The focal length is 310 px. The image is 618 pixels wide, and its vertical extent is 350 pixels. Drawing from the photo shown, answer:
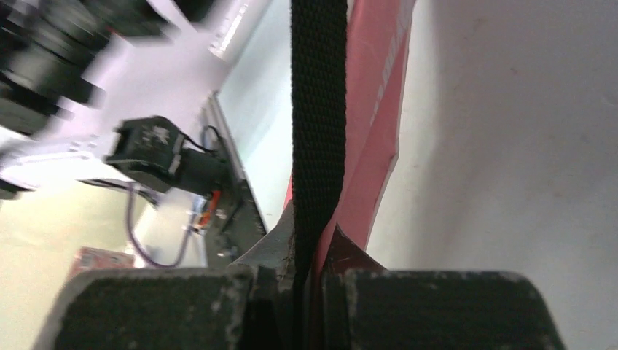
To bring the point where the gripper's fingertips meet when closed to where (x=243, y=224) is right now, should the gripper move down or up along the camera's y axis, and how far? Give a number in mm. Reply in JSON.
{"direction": "down", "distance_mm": 44}

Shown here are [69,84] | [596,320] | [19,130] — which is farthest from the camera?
[19,130]

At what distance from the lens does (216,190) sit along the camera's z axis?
0.471 m

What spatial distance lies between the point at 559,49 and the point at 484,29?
58 millimetres

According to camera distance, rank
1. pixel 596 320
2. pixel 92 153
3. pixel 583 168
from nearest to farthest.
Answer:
pixel 596 320, pixel 583 168, pixel 92 153

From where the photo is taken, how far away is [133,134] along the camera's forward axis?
0.402 metres

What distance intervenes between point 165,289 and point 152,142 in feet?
1.372

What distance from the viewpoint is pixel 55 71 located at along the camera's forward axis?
0.261 meters

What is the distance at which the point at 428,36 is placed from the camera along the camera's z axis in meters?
0.265

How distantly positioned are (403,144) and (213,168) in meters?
0.309

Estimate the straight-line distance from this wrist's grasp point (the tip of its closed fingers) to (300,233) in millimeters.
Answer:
71

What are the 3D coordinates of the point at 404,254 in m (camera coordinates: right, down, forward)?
(0.063, 0.054, 0.213)

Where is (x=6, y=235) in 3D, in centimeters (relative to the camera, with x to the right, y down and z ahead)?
(-212.2, 41.4, 215.8)

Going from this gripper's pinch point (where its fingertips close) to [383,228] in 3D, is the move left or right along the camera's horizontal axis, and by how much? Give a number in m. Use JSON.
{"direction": "right", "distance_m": 0.054}

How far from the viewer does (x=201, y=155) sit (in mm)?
461

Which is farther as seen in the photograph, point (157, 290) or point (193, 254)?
point (193, 254)

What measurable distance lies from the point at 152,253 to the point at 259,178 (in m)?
0.397

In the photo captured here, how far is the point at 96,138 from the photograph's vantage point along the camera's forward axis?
420mm

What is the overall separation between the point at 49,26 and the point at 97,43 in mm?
33

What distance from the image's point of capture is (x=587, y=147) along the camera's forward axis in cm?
15.6

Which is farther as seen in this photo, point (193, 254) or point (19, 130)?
point (193, 254)

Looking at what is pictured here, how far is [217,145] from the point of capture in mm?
552

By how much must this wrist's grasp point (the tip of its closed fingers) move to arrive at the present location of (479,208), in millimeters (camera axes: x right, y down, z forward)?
(101, 2, 37)

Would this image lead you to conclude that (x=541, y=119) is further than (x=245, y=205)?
No

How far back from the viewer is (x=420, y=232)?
0.210m

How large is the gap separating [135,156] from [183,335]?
1.353 ft

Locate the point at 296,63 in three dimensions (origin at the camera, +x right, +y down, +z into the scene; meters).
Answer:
(-0.003, -0.025, 0.069)
